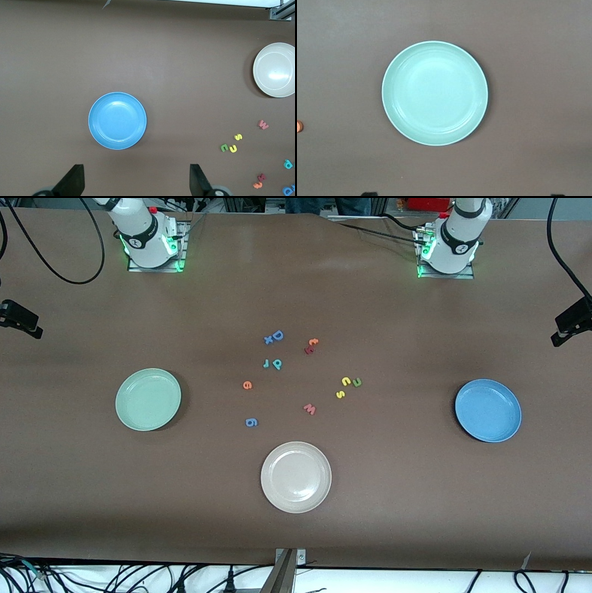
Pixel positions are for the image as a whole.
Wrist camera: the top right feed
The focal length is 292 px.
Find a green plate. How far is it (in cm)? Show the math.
Location: (434, 92)
Endpoints: (381, 93), (488, 93)
Size in the image = 488 - 381 = 107 px
Physical size ~ 20.1 cm
Distance from the camera = focal length * physical size / size in the image = 292 * 20.1 / 107 = 54.9 cm
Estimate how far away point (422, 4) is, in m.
0.543
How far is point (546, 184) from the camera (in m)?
0.592
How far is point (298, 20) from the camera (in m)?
0.552
